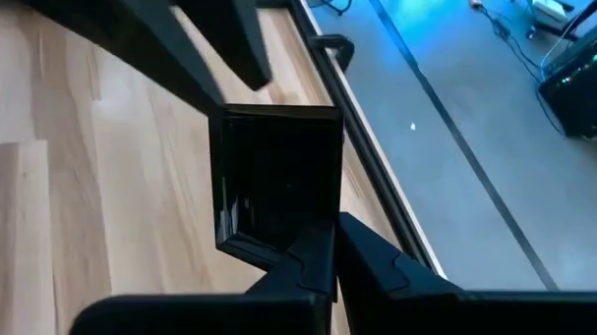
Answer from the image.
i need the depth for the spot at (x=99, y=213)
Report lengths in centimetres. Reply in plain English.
About 32.7 cm from the camera.
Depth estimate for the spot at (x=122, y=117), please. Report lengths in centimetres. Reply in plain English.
It's 38.5 cm away.
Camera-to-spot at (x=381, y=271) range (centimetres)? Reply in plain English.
About 6.4 cm.
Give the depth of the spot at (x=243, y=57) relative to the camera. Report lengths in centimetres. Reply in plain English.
It's roughly 11.8 cm from the lens.
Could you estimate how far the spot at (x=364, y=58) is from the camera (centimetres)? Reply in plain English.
Roughly 200.1 cm.
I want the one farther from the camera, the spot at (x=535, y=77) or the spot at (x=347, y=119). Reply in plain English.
The spot at (x=535, y=77) is further away.
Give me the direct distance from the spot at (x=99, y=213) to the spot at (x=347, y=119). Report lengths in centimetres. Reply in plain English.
33.3 cm or so.
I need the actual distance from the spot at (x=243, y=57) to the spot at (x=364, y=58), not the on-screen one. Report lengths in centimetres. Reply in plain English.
I'd say 203.9 cm.
